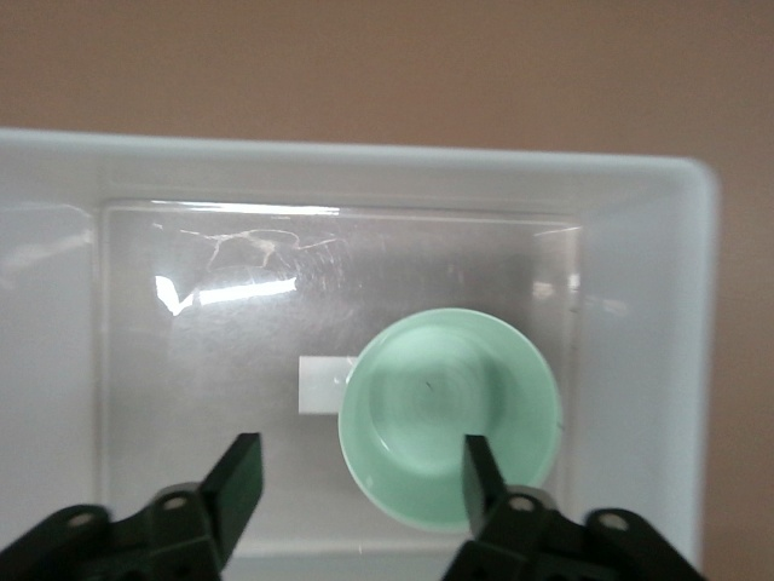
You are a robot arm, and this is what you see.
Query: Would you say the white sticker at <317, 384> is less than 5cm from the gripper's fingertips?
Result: nope
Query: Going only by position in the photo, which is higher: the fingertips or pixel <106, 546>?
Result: the fingertips
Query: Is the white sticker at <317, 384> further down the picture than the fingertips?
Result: nope
